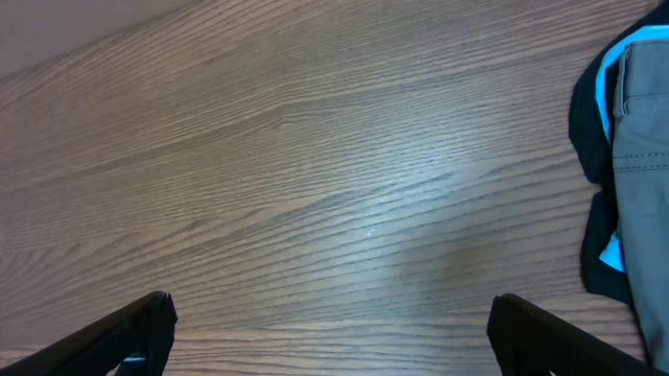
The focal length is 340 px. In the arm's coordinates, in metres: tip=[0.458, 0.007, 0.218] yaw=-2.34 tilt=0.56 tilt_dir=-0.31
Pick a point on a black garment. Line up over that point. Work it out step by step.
Black garment: pixel (604, 281)
Where the gripper would land: (397, 240)
Error right in the picture ≈ 0.157 m
Error up in the picture ≈ -0.025 m
Picture right, in the arm's axes = (cos(yaw), sin(yaw)) = (cos(-2.34), sin(-2.34)) = (-0.696, -0.718)
Picture up, in the arm's axes = (-sin(yaw), cos(yaw)) = (0.718, -0.696)
Move = error right × picture right + error up × picture up = 0.157 × (-0.696, -0.718) + (-0.025) × (0.718, -0.696) = (-0.127, -0.095) m
New position = tip + move = (0.458, 0.007) + (-0.127, -0.095) = (0.331, -0.088) m
Distance to move = √((-0.127)² + (-0.095)²) = 0.159 m
Lined up before the move (within 0.02 m)? 0.159 ≥ 0.02, so no
